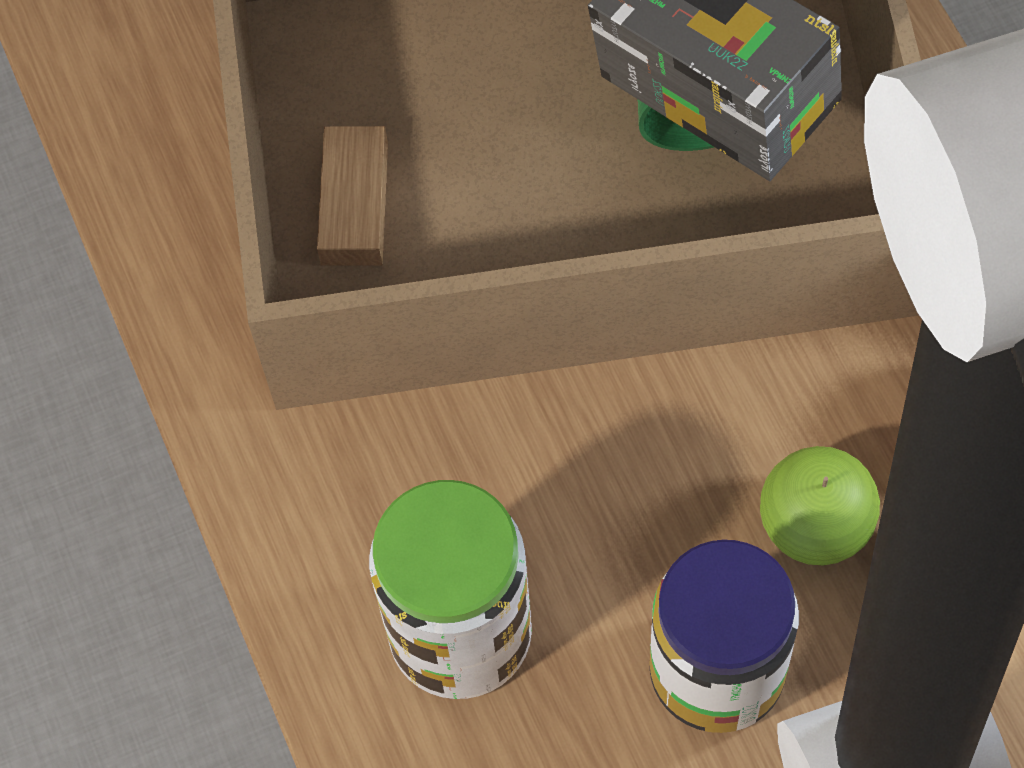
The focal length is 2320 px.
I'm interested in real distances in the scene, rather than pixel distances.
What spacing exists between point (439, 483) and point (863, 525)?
0.250 meters

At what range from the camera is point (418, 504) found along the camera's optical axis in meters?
1.206

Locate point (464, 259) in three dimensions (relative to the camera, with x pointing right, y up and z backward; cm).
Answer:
(-2.9, 7.6, -142.1)

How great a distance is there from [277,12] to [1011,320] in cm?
94.5

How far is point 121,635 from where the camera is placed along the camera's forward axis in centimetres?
214.7

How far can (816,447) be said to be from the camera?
1313 mm

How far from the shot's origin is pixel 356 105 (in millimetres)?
1469

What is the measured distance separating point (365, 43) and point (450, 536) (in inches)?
16.55

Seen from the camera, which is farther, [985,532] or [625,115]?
[625,115]

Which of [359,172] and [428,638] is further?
[359,172]

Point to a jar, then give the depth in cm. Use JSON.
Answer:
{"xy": [722, 635], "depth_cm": 119.8}

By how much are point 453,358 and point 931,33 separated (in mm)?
387

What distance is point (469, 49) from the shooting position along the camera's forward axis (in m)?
1.483

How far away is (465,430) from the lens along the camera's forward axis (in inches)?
54.24

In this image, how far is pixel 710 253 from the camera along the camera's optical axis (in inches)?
50.62

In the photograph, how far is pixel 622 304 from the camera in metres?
1.325

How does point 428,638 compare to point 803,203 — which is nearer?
point 428,638

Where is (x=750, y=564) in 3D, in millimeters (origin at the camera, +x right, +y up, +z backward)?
(125, -94, -1213)
